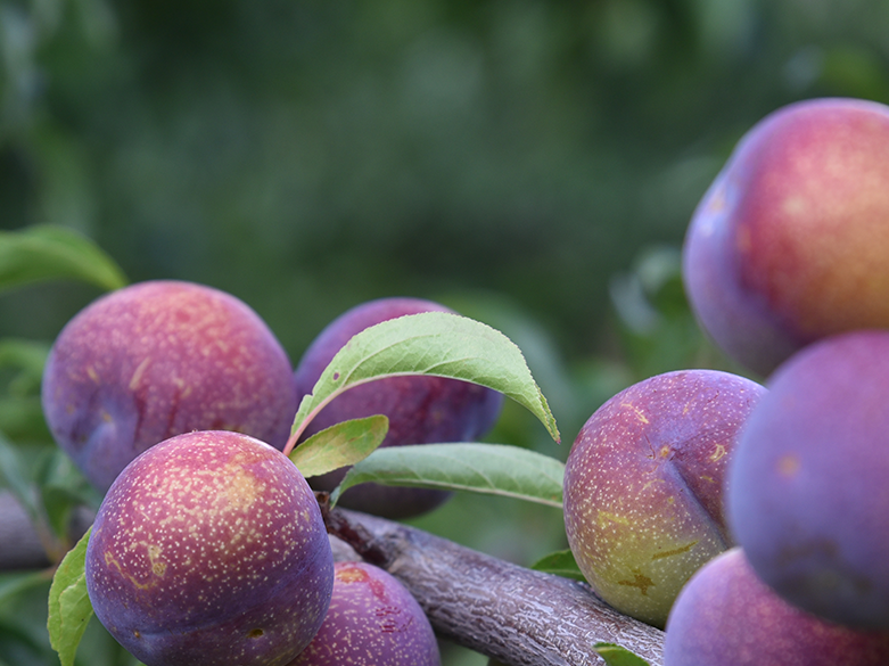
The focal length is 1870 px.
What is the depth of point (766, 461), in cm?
30.3
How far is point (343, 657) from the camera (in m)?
0.399
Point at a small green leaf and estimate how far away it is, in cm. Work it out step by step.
Pixel: (431, 358)
Opposite edges: (319, 375), (524, 361)
Size in pixels = sqrt((524 - 319)^2 + (375 - 361)^2) = 205 px
Actual size: about 4.4 cm
Depth = focal length * actual size / size in pixels = 1870 * 4.4 / 205 = 40.1 cm
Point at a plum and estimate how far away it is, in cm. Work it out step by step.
Pixel: (870, 481)
Opposite edges: (866, 330), (870, 625)
Size in pixels = sqrt((870 - 866)^2 + (625 - 330)^2) = 295 px
Actual size: about 4.6 cm
Depth = focal length * actual size / size in pixels = 1870 * 4.6 / 295 = 29.2 cm
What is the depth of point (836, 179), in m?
0.316
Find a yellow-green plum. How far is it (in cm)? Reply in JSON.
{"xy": [828, 230], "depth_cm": 31.4}
